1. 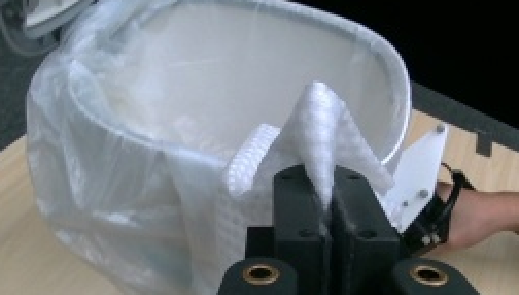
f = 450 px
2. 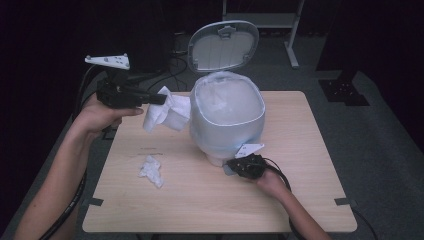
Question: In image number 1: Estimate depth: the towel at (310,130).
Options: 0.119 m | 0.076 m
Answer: 0.119 m

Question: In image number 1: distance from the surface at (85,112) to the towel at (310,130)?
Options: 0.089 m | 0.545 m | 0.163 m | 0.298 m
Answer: 0.163 m

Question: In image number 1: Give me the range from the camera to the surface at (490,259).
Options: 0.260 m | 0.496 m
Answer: 0.496 m

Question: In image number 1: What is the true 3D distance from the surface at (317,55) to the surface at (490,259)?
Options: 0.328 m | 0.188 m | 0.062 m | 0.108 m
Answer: 0.328 m

